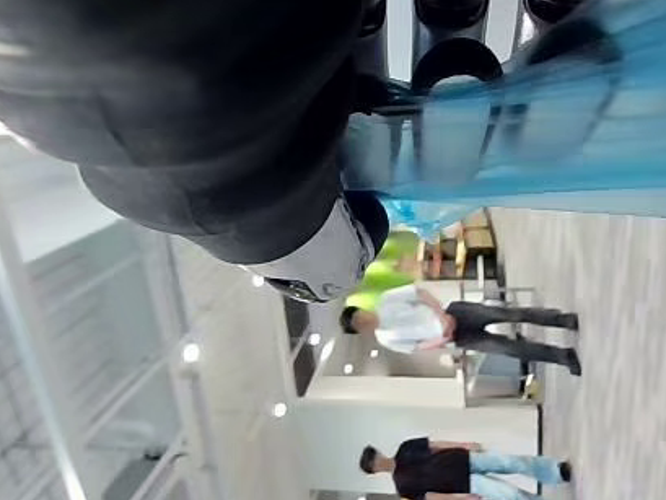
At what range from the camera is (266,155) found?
0.08 m

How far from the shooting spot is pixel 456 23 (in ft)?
0.37

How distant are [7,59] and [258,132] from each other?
1.28 inches

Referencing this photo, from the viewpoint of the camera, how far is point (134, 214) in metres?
0.10

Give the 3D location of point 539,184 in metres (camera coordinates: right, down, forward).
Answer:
(0.041, -0.013, 0.094)

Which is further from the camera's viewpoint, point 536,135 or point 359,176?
point 359,176

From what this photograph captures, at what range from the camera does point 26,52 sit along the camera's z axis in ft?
0.20

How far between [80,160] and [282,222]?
1.62 inches

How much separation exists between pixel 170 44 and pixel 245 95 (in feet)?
0.04

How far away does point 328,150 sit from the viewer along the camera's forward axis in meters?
0.10

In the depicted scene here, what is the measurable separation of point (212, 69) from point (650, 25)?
0.06 m

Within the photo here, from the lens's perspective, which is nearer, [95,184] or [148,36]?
[148,36]

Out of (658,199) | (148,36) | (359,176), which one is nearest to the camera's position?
(148,36)

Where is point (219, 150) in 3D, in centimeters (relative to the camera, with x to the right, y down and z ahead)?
(-1.7, -1.5, 7.7)

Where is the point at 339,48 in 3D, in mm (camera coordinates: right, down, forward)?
(1, -29, 69)

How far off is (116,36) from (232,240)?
0.06 metres

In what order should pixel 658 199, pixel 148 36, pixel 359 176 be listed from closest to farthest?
1. pixel 148 36
2. pixel 658 199
3. pixel 359 176

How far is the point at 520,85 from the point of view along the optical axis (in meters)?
0.09

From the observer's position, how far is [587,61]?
74mm

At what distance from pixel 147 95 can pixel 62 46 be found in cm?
1.1

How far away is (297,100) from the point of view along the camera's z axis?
75 mm

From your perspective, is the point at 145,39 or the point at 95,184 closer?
the point at 145,39

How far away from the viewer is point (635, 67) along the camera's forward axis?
0.07m
